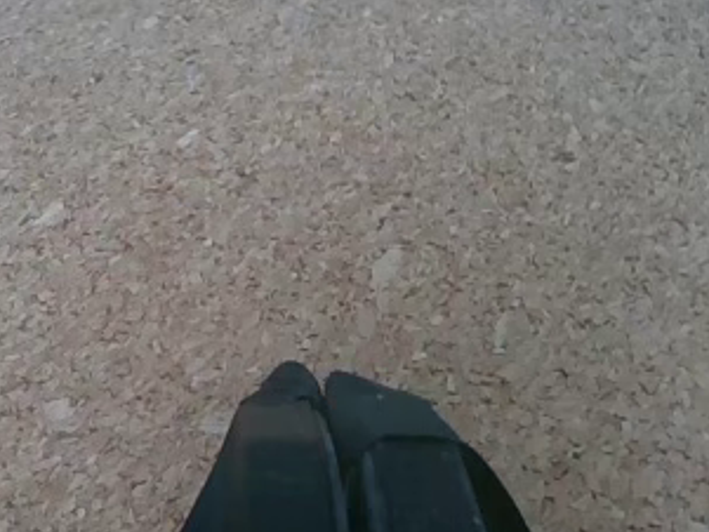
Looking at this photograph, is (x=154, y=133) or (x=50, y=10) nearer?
(x=154, y=133)

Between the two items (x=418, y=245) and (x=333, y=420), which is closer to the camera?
(x=333, y=420)

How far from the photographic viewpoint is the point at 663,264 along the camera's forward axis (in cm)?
12.8

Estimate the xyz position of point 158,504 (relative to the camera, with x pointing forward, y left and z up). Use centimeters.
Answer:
(9.9, 2.1, -2.6)

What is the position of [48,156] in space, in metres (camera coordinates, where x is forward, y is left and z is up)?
(0.141, 0.047, 0.017)

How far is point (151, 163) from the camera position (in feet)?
0.46

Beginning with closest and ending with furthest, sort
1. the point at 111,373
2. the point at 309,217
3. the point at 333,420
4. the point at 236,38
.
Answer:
the point at 333,420, the point at 111,373, the point at 309,217, the point at 236,38

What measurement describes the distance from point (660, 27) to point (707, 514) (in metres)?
0.10

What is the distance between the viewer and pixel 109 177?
5.43 inches

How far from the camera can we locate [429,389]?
11.2 cm

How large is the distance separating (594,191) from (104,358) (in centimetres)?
7.2

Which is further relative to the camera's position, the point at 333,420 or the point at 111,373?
the point at 111,373

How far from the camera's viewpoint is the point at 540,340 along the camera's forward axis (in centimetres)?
11.8

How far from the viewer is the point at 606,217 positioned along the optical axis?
13.4 cm

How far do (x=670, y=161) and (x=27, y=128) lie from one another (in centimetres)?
9.8

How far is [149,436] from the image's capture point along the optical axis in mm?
106

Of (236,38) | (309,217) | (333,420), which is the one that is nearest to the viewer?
(333,420)

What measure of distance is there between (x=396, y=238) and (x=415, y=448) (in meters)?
0.05

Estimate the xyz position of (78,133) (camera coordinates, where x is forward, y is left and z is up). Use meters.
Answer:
(0.146, 0.044, 0.021)

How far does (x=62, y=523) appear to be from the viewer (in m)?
0.10

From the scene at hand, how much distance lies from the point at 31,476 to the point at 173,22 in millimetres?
96

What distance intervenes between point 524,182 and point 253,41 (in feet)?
0.18

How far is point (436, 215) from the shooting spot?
13.3 centimetres
